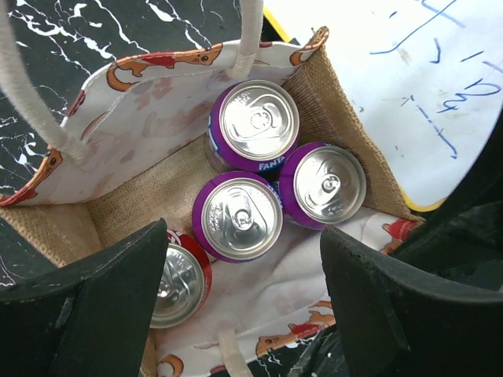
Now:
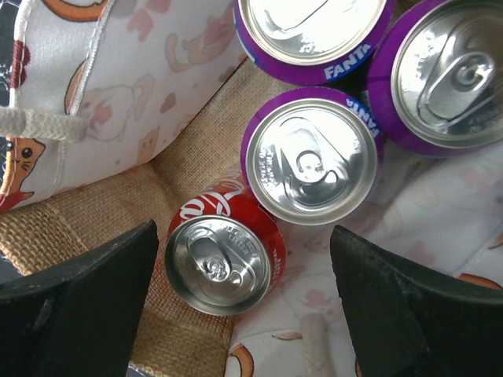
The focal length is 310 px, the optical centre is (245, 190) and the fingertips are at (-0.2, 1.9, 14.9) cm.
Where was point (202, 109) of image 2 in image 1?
[146, 170]
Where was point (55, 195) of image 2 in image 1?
[39, 204]
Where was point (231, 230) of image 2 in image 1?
[179, 257]
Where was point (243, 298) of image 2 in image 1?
[176, 314]
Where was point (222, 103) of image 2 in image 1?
[164, 169]
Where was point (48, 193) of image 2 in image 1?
[39, 200]
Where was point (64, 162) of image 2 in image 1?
[60, 178]
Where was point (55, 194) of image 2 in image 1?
[39, 203]
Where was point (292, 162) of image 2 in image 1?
[232, 215]
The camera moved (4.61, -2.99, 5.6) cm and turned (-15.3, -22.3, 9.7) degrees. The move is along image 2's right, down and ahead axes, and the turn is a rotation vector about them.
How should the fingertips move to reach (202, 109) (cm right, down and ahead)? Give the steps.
In image 1: (146, 170)
Lens distortion: small
Corrected for the turn = (146, 170) rotated by (15.3, 22.3, -9.7) degrees = (259, 93)
Parallax in x = 259 - 202 = 57 px
Pixels from centre = 259 - 245 = 14 px
Depth = (focal length × move right - pixels from centre × move ahead) / parallax = (310 × 4.61 - 14 × 5.6) / 57 = (1429.1 - 78.4) / 57 = 1350.7 / 57 = 23.7 cm
Right of the camera = (x - centre x) × depth / focal length = (202 - 245) × 23.7 / 310 = -3.3 cm
Down from the camera = (y - centre y) × depth / focal length = (109 - 190) × 23.7 / 310 = -6.2 cm
Offset = (right, down, depth) - fingertips = (-3.3, -6.2, 23.7) - (-0.2, 1.9, 14.9) = (-3.1, -8.1, 8.8) cm
Between the fingers? no
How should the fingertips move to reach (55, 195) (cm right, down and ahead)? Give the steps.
In image 1: (39, 204)
Lens distortion: small
Corrected for the turn = (39, 204) rotated by (15.3, 22.3, -9.7) degrees = (180, 144)
Parallax in x = 180 - 55 = 125 px
Pixels from centre = 180 - 245 = -65 px
Depth = (focal length × move right - pixels from centre × move ahead) / parallax = (310 × 4.61 - (-65) × 5.6) / 125 = (1429.1 - (-364)) / 125 = 1793.1 / 125 = 14.3 cm
Right of the camera = (x - centre x) × depth / focal length = (55 - 245) × 14.3 / 310 = -8.8 cm
Down from the camera = (y - centre y) × depth / focal length = (195 - 190) × 14.3 / 310 = 0.2 cm
Offset = (right, down, depth) - fingertips = (-8.8, 0.2, 14.3) - (-0.2, 1.9, 14.9) = (-8.6, -1.7, -0.6) cm
Between the fingers? no
